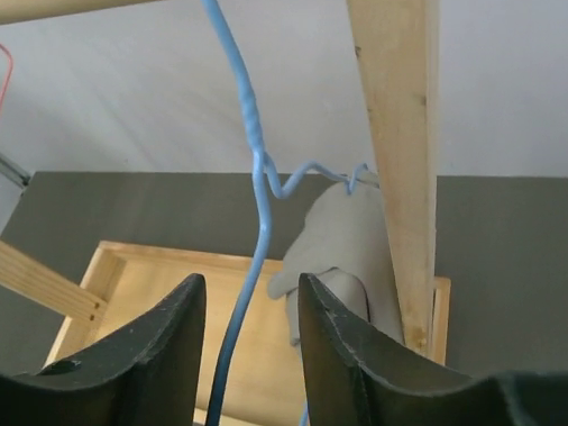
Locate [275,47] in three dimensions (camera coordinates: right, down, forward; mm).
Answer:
(-11, -207, 556)

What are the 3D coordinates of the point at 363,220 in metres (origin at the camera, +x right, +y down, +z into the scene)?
(0.055, 0.006, 0.313)

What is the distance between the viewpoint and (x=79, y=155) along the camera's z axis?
89.5cm

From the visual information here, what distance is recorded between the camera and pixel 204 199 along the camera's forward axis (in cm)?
81.0

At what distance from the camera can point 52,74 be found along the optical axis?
68.8 cm

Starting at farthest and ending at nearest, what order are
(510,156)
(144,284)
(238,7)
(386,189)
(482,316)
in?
(144,284)
(510,156)
(482,316)
(238,7)
(386,189)

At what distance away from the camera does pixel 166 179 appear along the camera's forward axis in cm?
86.3

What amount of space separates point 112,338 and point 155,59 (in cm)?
59.8

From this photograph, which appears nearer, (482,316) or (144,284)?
(482,316)

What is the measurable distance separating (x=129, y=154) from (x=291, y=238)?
1.229ft

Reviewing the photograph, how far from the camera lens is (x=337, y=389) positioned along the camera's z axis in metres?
0.079

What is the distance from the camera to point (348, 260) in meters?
0.293

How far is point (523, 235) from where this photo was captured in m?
0.620

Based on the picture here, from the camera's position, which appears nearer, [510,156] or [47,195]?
[510,156]

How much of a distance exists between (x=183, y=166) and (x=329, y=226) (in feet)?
1.898

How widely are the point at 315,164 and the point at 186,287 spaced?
23.74 inches

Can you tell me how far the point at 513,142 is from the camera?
60.9 cm

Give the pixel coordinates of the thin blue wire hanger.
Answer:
[252,121]
